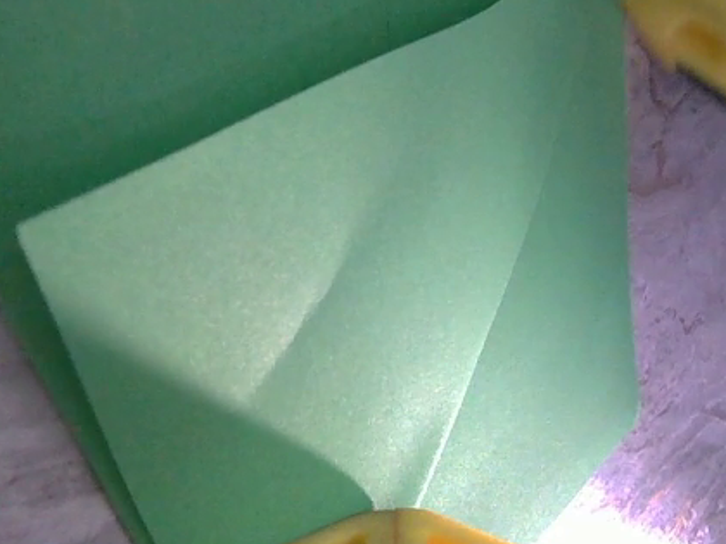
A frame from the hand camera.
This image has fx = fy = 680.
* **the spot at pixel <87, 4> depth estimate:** 5 centimeters.
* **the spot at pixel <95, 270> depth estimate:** 6 centimeters.
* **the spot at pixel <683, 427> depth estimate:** 18 centimeters.
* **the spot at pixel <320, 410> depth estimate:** 8 centimeters.
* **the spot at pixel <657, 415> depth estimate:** 16 centimeters.
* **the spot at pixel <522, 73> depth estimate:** 9 centimeters.
